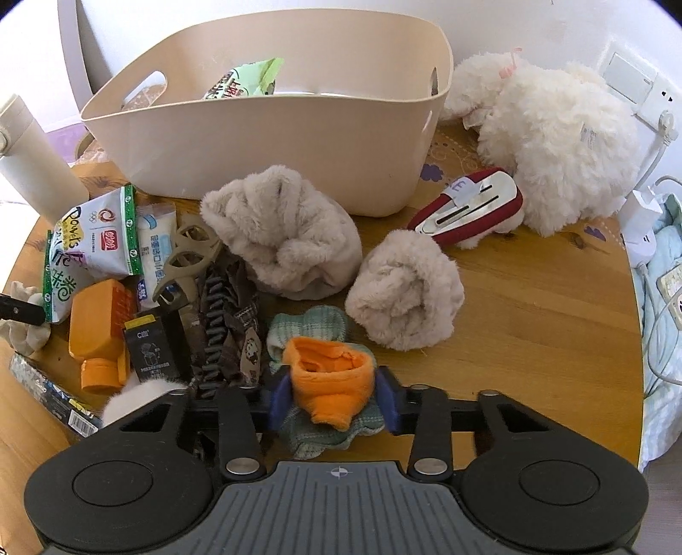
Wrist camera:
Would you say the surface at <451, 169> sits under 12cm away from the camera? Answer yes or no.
no

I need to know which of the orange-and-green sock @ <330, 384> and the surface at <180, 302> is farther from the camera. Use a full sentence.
Between the surface at <180, 302> and the orange-and-green sock @ <330, 384>, the one that lies farther from the camera is the surface at <180, 302>.

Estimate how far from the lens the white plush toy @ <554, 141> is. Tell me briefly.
The white plush toy @ <554, 141> sits 16.5cm from the camera.

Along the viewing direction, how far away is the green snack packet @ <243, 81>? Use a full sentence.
Seen from the camera, the green snack packet @ <243, 81> lies at a depth of 21.5cm.

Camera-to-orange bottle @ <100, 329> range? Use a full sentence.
The z-distance from the camera to the orange bottle @ <100, 329> is 15.9cm.

